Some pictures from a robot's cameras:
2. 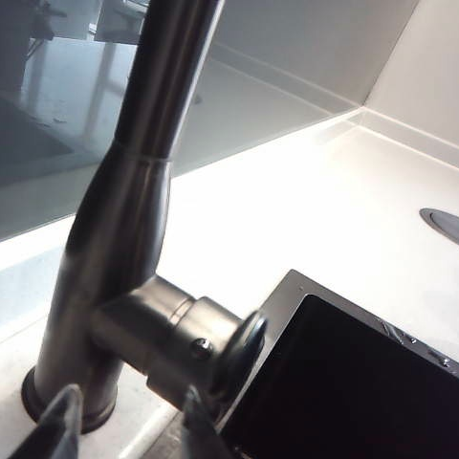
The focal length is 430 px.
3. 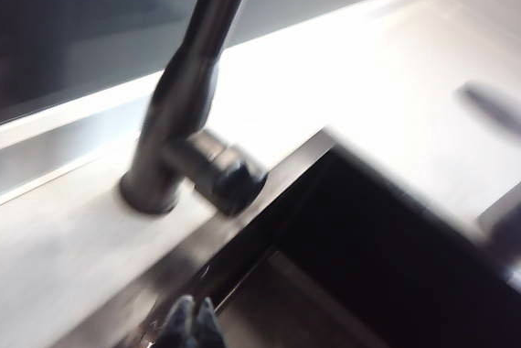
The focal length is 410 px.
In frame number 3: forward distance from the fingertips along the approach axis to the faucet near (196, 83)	6.6 inches
